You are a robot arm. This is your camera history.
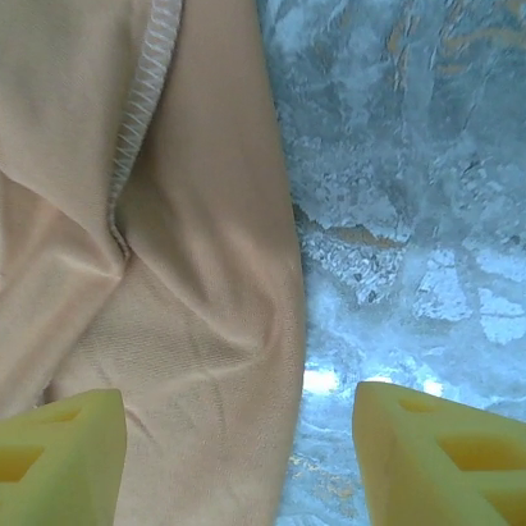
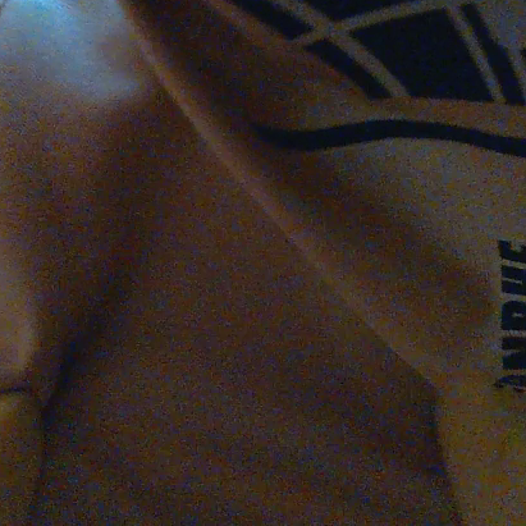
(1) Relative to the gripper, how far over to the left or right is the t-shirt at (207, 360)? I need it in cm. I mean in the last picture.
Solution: left: 0.6 centimeters
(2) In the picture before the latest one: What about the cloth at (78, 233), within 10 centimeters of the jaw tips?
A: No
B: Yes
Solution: B
